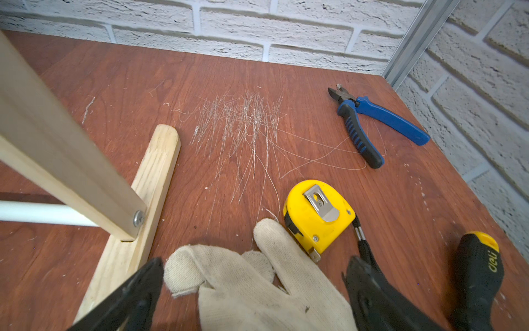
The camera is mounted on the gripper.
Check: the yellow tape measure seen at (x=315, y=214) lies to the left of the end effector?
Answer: no
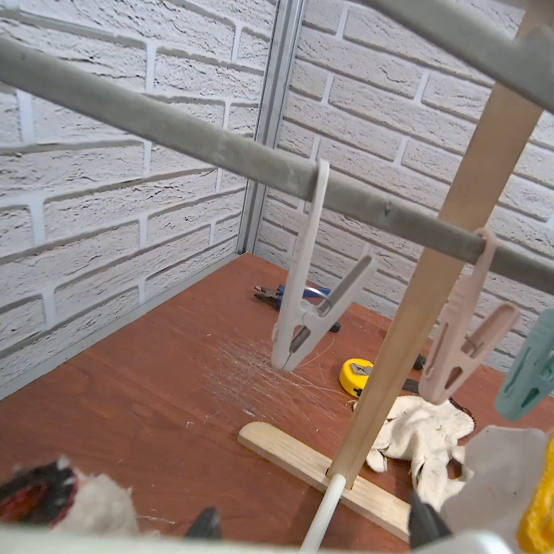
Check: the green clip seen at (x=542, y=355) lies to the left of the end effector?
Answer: no
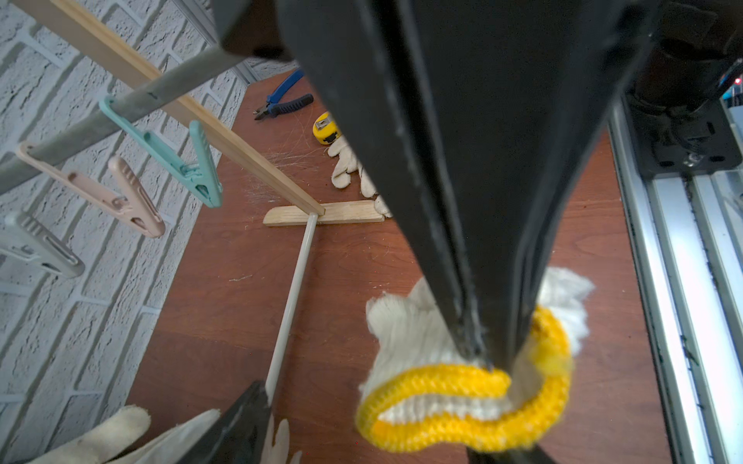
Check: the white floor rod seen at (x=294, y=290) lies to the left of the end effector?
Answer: yes
